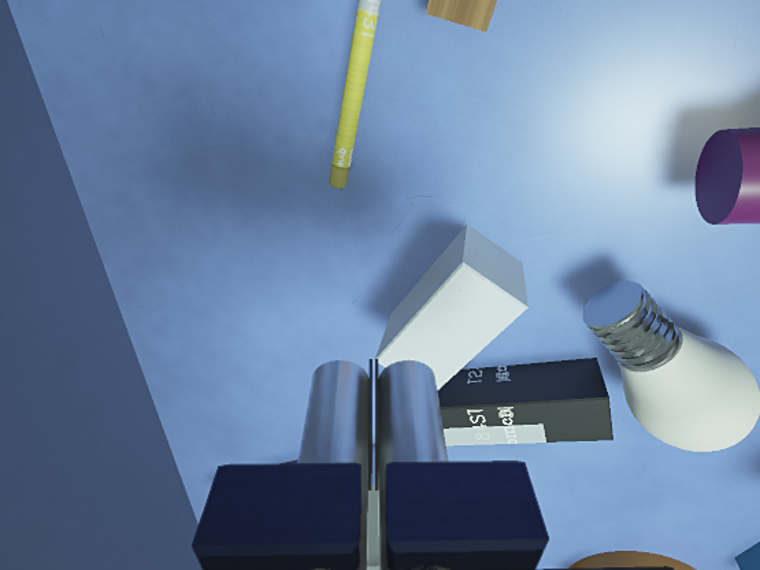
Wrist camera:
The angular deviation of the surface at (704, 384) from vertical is 53 deg.
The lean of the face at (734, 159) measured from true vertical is 0 deg.
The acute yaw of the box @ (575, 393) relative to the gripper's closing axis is 18 deg.
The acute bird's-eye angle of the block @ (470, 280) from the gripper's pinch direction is 59 deg.
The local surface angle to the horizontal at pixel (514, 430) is 0 deg.
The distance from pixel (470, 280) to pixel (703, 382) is 3.7 inches.
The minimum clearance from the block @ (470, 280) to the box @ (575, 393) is 0.7 inches.
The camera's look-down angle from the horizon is 56 deg.
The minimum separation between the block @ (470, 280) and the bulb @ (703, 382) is 1.0 inches.
